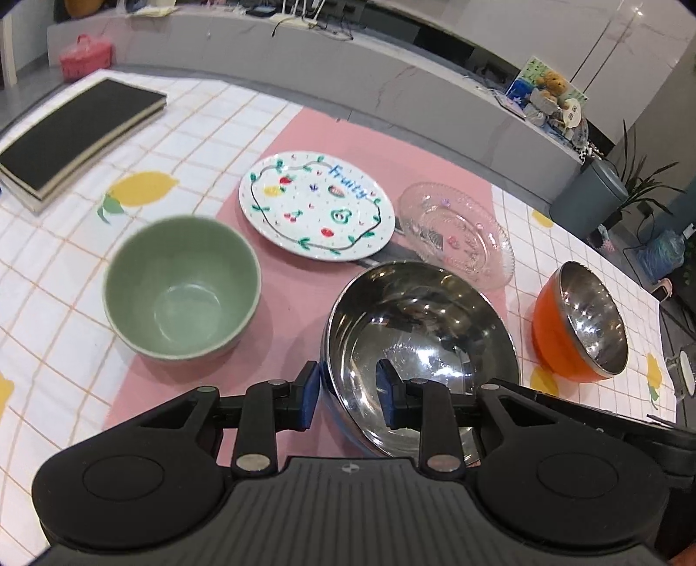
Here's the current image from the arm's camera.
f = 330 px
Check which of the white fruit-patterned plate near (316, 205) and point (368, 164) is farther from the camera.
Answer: point (368, 164)
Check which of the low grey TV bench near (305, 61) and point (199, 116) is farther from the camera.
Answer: the low grey TV bench near (305, 61)
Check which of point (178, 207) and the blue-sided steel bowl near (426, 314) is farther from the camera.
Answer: point (178, 207)
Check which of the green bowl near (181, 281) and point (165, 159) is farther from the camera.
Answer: point (165, 159)
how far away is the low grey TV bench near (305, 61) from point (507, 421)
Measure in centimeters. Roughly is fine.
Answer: around 143 cm
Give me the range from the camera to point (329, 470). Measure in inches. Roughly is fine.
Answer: around 2 in
